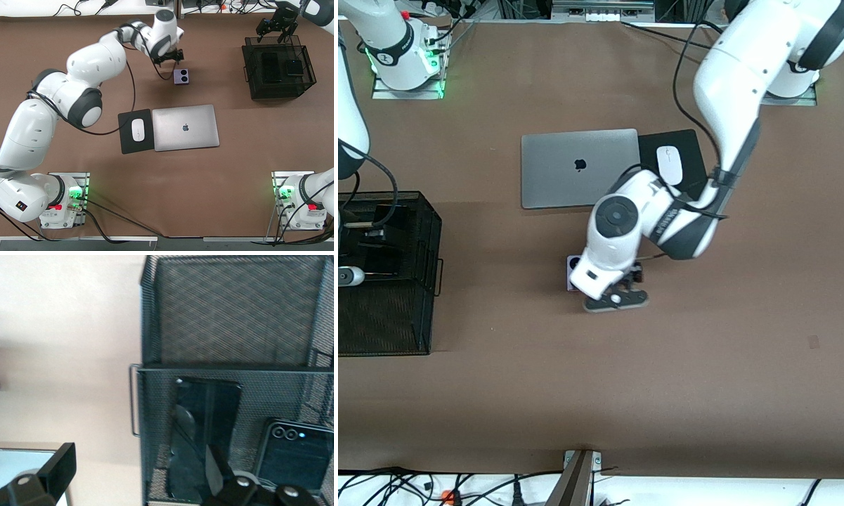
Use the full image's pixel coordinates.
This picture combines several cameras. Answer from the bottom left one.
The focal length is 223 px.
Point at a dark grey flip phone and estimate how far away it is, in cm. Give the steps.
Pixel: (297, 455)
Edges: (260, 445), (329, 463)
Size in the image = √((329 − 260)² + (463 − 445)²) = 71 px
Physical size ≈ 7.4 cm
Depth = focal length × physical size / size in the image = 223 × 7.4 / 71 = 23.2 cm
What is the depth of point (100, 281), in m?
0.36
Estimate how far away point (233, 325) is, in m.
0.35
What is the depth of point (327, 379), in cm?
30.0
